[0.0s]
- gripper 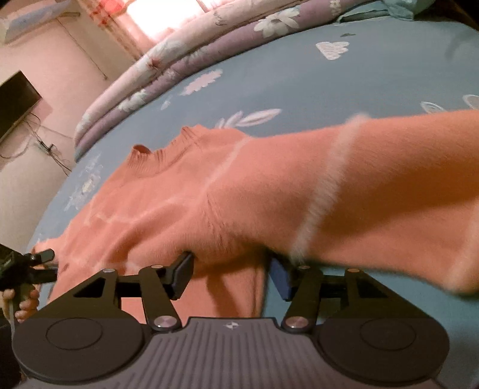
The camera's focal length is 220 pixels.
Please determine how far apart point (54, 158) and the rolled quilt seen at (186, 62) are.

153.6 centimeters

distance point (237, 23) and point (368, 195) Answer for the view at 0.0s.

77.6 centimeters

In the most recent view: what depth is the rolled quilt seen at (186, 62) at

71.5 centimeters

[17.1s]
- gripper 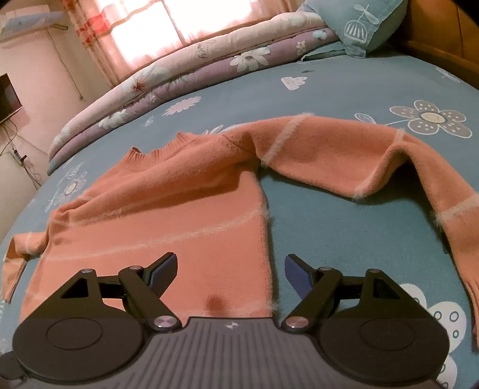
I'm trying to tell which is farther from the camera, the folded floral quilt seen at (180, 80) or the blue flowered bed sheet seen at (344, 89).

the folded floral quilt

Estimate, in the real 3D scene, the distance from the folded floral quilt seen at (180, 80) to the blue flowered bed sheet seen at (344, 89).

68.8 centimeters

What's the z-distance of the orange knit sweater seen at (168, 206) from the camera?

29.9 centimeters

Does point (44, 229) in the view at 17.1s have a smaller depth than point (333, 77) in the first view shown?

no

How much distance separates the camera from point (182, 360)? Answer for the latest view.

4.0 centimeters

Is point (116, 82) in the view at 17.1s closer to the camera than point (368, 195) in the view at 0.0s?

no

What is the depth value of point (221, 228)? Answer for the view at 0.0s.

14.5 centimeters

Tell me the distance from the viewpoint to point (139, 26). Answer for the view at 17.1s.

165.8 centimeters

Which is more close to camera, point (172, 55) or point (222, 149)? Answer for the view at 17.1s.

point (222, 149)

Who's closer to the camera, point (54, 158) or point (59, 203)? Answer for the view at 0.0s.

point (59, 203)

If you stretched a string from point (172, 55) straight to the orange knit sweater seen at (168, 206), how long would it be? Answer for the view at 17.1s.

82.1 centimeters

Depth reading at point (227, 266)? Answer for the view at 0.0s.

16.6 centimeters

